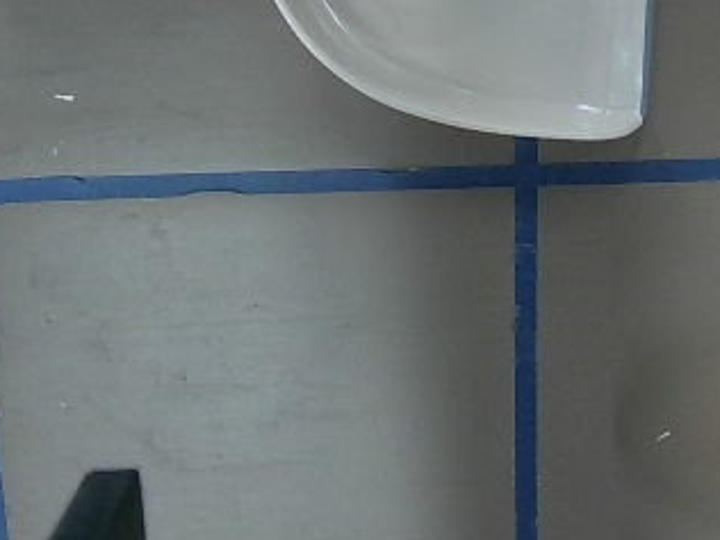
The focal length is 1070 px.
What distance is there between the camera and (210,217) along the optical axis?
1.490 ft

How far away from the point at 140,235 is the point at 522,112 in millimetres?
169

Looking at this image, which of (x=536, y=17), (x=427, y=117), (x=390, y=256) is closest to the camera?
(x=427, y=117)

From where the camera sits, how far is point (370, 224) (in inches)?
17.87

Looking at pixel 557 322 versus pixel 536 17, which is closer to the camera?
pixel 536 17

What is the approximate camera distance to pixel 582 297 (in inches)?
18.14

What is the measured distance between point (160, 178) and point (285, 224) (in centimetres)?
5.6

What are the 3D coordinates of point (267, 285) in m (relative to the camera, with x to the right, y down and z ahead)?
(-0.040, 0.007, 0.461)

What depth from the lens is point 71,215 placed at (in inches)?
17.90

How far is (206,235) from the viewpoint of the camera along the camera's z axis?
17.96 inches

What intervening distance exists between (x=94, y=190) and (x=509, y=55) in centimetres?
18.2

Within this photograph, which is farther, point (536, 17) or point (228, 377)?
point (228, 377)

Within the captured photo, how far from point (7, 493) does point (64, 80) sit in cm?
18.7

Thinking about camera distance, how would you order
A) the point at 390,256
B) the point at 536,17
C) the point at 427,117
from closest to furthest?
the point at 427,117 < the point at 536,17 < the point at 390,256

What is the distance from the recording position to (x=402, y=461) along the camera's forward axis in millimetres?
481

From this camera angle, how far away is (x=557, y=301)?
1.514 feet

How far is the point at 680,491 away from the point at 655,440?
0.027 metres

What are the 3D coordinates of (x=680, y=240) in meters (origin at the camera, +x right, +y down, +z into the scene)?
(0.137, -0.013, 0.454)

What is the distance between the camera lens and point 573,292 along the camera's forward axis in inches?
18.12

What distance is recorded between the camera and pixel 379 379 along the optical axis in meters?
0.471

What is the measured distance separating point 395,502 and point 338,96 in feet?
0.603

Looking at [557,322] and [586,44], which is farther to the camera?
[557,322]

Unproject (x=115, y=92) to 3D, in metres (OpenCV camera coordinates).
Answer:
(-0.102, -0.074, 0.442)
